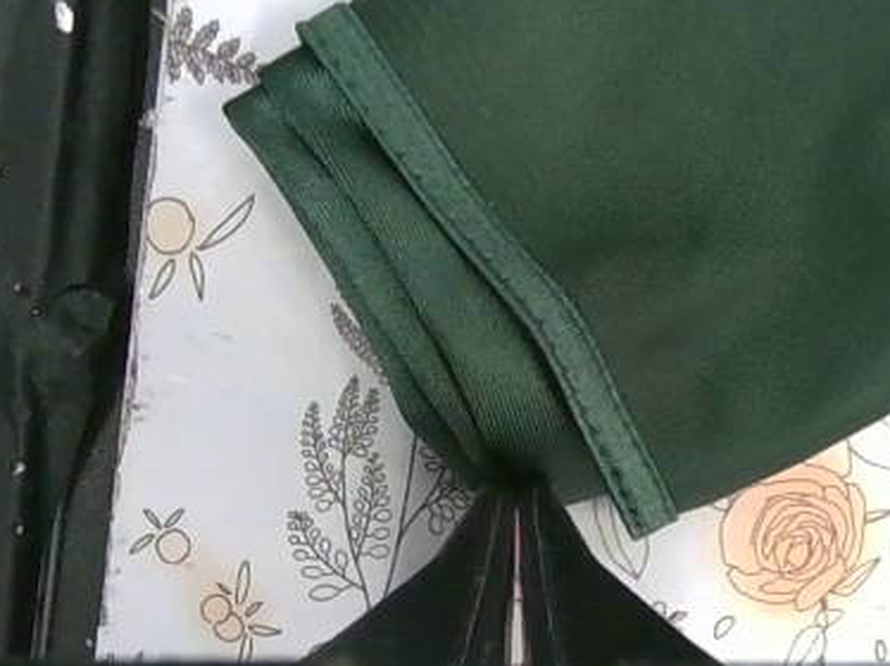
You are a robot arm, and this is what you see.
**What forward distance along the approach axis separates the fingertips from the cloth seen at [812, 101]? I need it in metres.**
Approx. 0.036 metres.

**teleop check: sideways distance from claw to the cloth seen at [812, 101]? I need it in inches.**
Right 1.7 inches.

